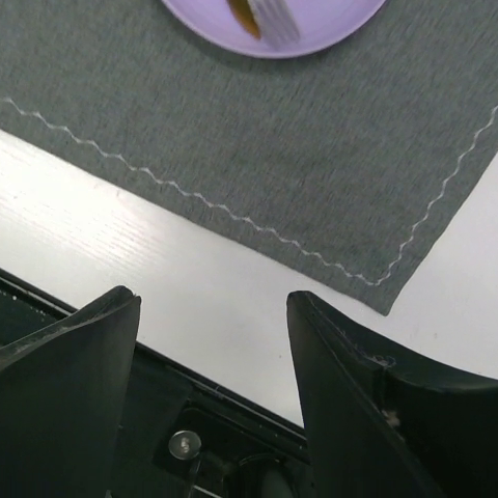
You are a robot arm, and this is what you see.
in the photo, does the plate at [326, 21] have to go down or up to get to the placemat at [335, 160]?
down

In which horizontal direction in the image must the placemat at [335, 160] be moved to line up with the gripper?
left

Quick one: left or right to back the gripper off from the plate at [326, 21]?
left

